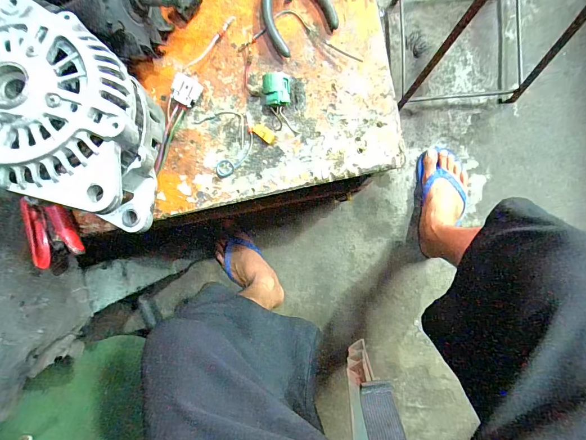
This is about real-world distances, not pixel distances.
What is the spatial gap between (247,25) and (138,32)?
0.346 ft

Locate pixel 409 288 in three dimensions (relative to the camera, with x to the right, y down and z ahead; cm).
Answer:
(28.8, 17.1, 79.8)

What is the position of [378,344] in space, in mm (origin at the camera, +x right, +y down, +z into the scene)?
(219, 317, 822)

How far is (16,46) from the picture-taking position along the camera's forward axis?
0.235 m

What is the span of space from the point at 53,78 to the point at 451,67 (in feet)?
2.650

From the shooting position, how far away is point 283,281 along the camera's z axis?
83.7 cm

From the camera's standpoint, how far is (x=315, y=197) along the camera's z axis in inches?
32.08

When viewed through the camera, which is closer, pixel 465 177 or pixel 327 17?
pixel 327 17

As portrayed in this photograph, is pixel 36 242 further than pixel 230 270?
No

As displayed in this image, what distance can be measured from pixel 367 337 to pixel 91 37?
2.637ft

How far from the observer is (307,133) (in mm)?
327

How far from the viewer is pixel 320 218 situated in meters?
0.820

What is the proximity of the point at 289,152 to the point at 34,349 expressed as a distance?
37.0 centimetres

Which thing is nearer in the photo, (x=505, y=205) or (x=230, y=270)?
(x=505, y=205)

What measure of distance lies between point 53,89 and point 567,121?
968mm

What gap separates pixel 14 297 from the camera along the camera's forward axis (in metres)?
0.364

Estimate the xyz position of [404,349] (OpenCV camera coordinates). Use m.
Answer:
(0.281, 0.328, 0.813)

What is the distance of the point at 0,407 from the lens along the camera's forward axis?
1.126 ft

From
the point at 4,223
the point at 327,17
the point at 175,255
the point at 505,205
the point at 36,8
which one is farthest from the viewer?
the point at 175,255

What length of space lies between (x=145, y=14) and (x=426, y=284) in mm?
759

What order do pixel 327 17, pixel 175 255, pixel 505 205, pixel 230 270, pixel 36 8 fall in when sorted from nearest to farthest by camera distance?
1. pixel 36 8
2. pixel 327 17
3. pixel 505 205
4. pixel 175 255
5. pixel 230 270

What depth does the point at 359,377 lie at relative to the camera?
26.98 inches

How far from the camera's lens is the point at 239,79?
13.22 inches
